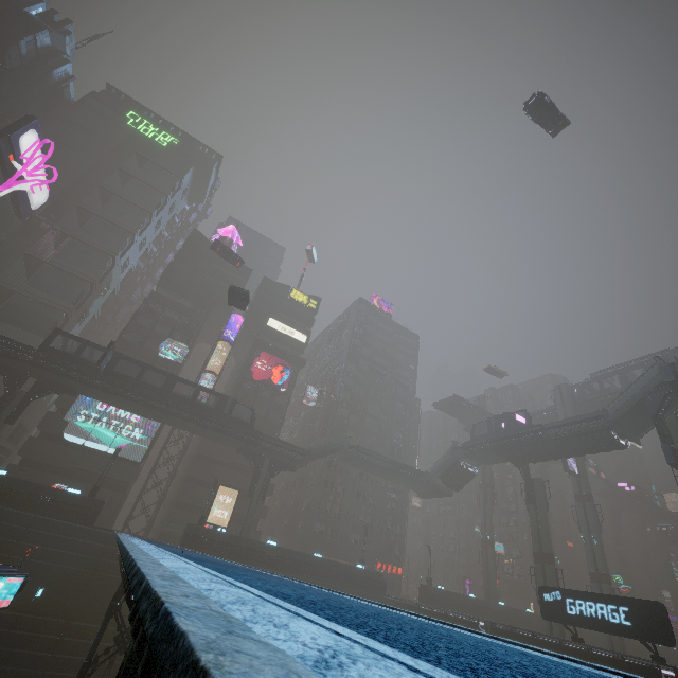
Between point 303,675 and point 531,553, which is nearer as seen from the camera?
point 303,675

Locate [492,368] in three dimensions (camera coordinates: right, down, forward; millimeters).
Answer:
(26120, 4971, 57844)

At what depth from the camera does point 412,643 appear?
201cm

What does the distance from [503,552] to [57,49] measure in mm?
128304

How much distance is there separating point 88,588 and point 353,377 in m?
44.0

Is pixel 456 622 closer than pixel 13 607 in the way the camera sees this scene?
No

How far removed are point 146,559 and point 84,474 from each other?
47473 mm

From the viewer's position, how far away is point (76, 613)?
2650 cm

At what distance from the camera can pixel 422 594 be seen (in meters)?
43.1

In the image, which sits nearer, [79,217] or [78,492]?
[78,492]

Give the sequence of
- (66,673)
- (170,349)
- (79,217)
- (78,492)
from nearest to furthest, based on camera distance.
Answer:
(66,673)
(78,492)
(170,349)
(79,217)

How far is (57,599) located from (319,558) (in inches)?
915

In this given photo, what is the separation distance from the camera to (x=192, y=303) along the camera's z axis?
55.0 m

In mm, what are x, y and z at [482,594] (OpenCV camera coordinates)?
(30064, 53583, 71000)

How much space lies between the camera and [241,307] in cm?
3341

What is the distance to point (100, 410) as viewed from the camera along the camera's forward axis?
41.3 m

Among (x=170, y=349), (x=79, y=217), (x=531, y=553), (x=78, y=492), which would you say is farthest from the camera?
(x=531, y=553)

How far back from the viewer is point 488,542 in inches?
2138

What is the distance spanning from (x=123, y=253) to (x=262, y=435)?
4257 cm

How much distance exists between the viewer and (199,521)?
35.2m

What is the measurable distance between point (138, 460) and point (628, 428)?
53.5m

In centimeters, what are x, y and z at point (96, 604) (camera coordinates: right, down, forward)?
(-1946, 2133, 2725)

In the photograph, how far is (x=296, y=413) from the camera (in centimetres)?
7494
